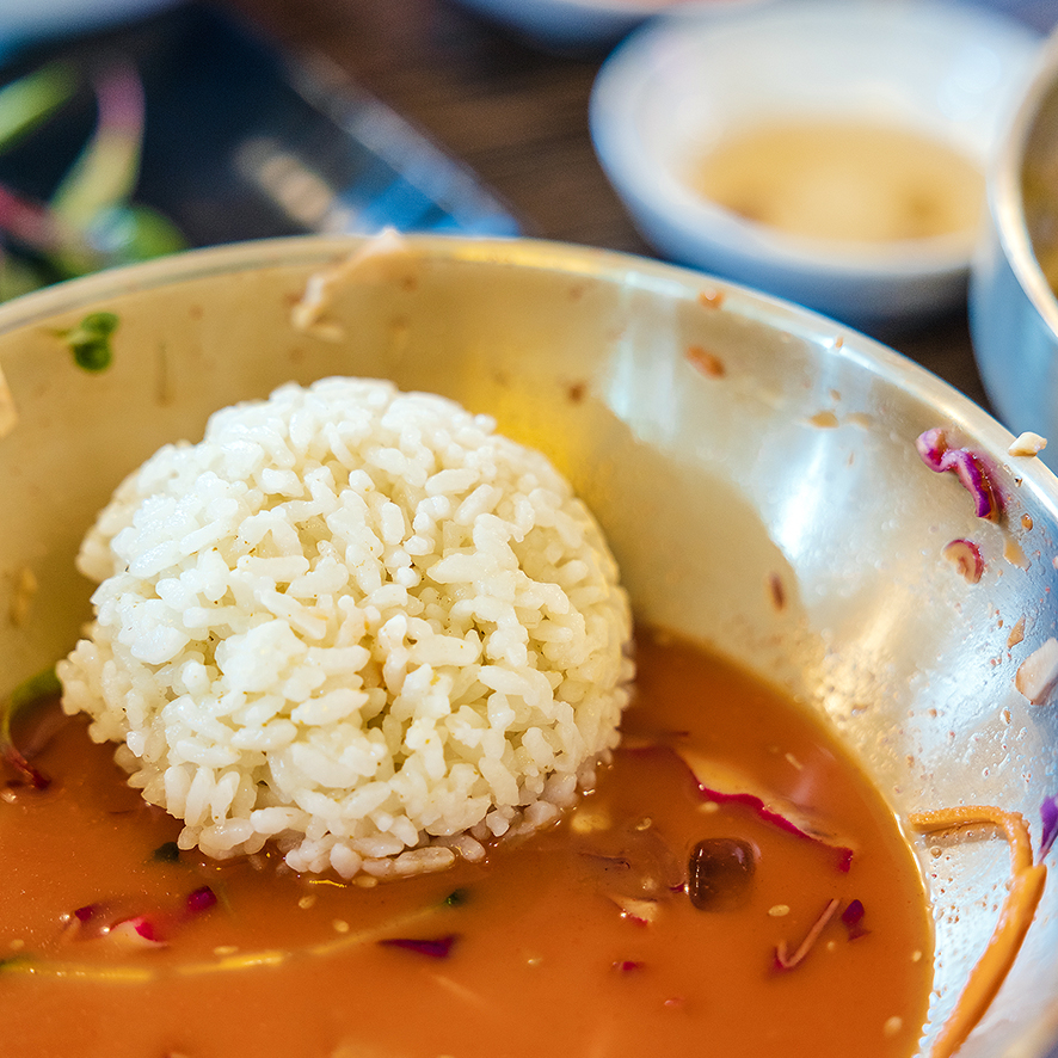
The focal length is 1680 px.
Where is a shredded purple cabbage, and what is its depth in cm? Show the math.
Position in the image: (960, 468)
Opposite edges: (923, 432), (998, 512)
Apparent span = √((998 - 923)² + (512 - 432)²) = 110 px
Real span ≈ 1.6 cm
Distance = focal length × real span / apparent span = 1680 × 1.6 / 110 = 24.4 cm
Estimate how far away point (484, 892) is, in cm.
23.5
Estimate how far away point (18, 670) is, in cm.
25.0
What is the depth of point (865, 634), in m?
0.257
